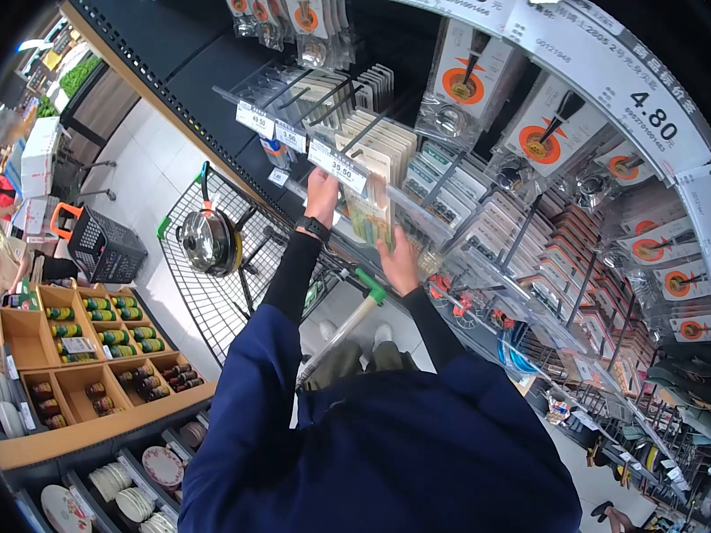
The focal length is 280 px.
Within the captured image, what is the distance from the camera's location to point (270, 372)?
1.184 feet

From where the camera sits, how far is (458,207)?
14.92 inches

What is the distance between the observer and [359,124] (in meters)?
0.397

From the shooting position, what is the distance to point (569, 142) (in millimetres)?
165

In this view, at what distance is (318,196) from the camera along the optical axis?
43.8 centimetres

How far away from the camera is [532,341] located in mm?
838

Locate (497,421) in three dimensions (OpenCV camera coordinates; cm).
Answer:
(19.0, 21.0, 29.1)

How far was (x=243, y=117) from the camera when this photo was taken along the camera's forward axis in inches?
15.48

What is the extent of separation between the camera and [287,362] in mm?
393

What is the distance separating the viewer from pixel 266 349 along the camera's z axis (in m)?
0.375

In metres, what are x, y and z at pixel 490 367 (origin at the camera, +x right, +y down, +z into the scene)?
(0.221, 0.166, 0.391)
